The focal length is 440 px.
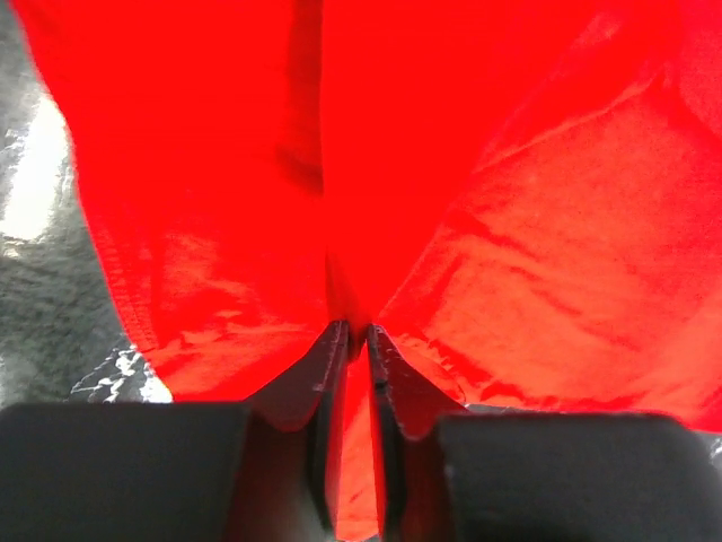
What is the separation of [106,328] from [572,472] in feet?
0.668

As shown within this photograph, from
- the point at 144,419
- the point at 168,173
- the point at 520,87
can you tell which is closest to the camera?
the point at 144,419

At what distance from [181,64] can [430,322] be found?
0.562 feet

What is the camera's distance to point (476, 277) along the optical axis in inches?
9.53

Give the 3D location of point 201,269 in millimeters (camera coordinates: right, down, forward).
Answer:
(-69, -2, 187)

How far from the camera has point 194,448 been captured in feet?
0.115

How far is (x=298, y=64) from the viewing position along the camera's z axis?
6.31 inches

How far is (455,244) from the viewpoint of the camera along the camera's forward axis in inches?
8.90

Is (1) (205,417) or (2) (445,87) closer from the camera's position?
(1) (205,417)

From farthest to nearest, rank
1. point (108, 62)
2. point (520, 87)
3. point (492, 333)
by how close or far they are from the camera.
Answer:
point (492, 333) > point (520, 87) > point (108, 62)

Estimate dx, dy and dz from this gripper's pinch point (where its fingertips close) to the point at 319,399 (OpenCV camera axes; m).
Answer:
(-0.006, 0.005, -0.065)

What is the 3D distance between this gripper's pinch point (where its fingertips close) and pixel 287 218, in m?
0.067

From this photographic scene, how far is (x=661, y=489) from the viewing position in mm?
30

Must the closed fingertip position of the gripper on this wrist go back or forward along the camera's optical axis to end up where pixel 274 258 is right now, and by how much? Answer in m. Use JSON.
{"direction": "forward", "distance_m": 0.047}

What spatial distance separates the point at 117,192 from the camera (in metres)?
0.160

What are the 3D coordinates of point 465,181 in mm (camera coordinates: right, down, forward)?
(48, -44, 205)

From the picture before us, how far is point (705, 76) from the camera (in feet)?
0.743

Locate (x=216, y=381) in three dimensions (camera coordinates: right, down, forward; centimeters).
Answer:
(-7.4, 5.3, 22.1)

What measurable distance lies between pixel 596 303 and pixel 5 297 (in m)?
0.318

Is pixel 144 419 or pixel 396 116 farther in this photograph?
pixel 396 116

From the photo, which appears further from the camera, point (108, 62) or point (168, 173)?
point (168, 173)

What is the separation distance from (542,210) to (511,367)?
114 millimetres

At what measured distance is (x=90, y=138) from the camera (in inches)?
5.84

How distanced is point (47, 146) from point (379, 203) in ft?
0.407

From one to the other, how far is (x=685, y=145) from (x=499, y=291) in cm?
13.3

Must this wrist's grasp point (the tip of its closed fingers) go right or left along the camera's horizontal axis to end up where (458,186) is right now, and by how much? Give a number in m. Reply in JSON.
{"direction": "right", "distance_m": 0.047}

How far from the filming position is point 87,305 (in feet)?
0.599
